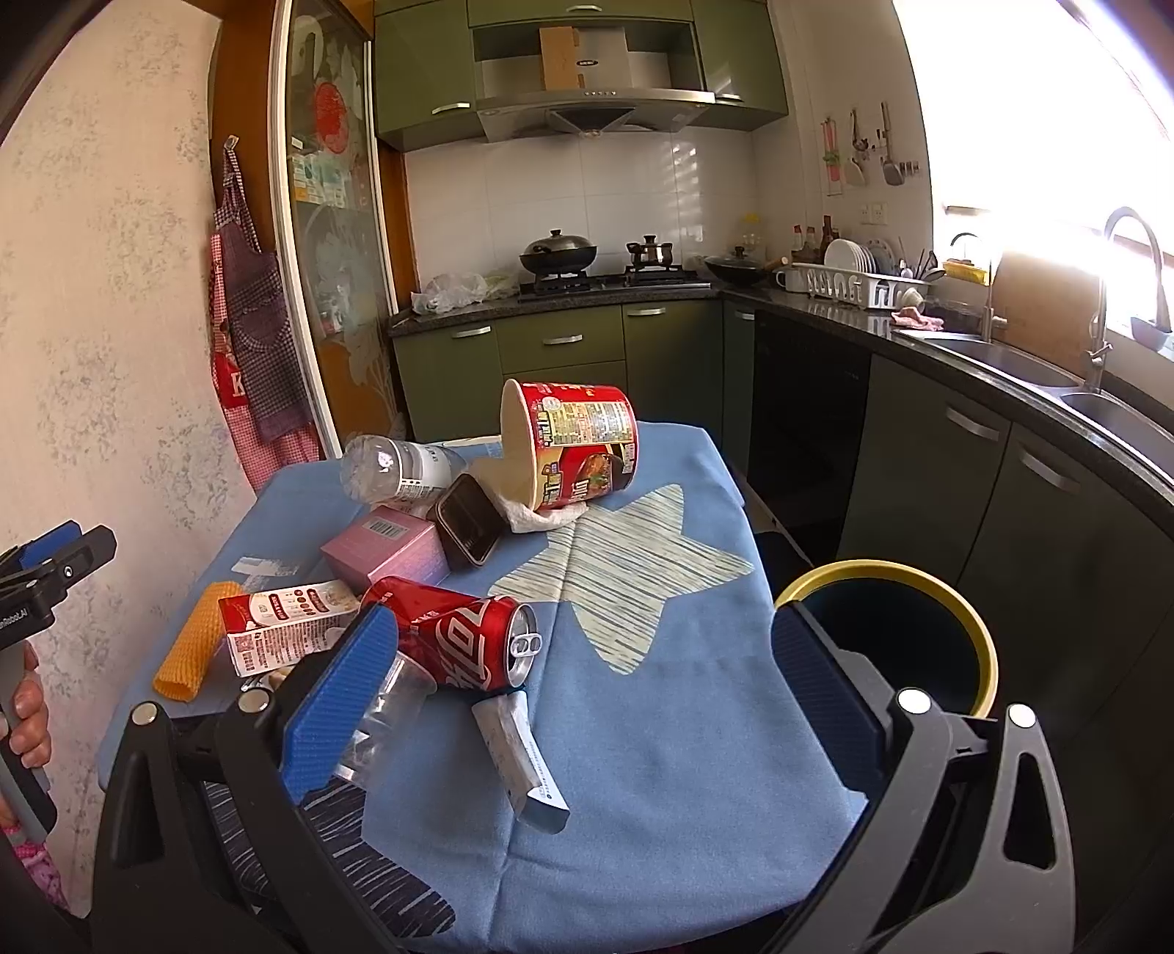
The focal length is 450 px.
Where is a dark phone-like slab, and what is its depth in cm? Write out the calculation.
Location: (470, 521)
Opposite edges: (440, 495), (488, 556)
Apparent span = sqrt((488 - 440)^2 + (556 - 495)^2) = 78 px
Physical span: about 6.8 cm
Depth = focal length * physical span / apparent span = 450 * 6.8 / 78 = 39.2 cm
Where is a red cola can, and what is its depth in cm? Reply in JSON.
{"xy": [459, 635], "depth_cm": 24.3}
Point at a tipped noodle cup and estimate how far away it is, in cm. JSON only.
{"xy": [580, 444], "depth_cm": 39.1}
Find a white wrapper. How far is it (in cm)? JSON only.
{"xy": [518, 756], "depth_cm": 18.2}
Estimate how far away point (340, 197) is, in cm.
113.4
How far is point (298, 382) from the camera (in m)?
1.042
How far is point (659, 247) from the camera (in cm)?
179.1
